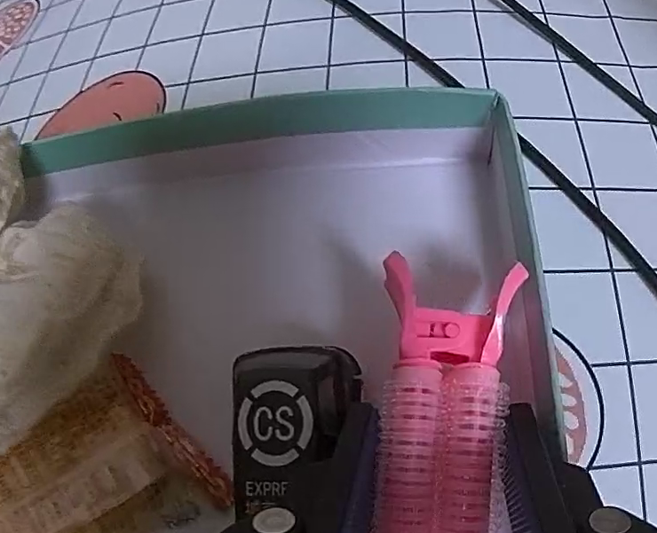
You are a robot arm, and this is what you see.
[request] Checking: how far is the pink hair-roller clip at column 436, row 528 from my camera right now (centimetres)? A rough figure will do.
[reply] Around 10cm.
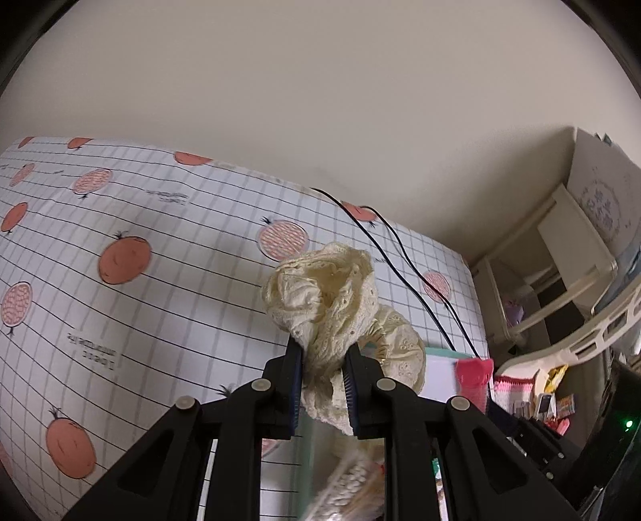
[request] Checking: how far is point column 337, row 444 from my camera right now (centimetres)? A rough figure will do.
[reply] Around 19cm.
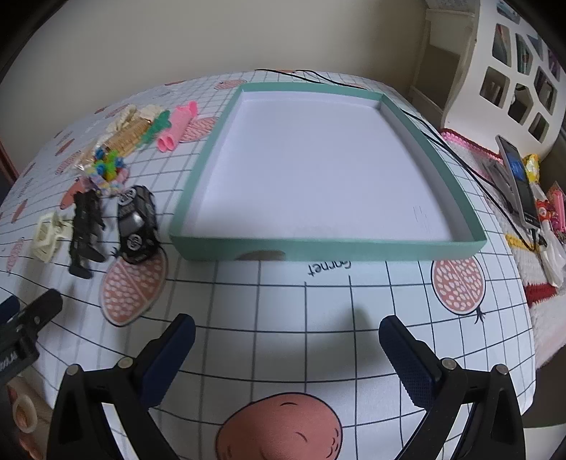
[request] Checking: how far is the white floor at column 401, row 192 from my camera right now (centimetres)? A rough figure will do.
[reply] Around 18cm.
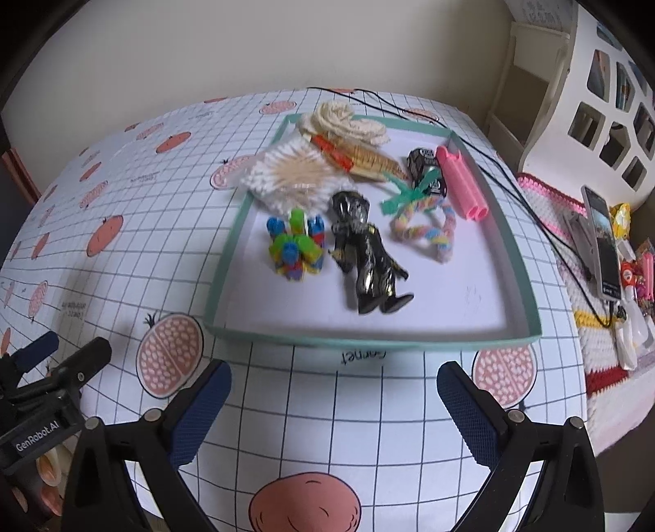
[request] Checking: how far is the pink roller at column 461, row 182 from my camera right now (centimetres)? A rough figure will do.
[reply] Around 22cm.
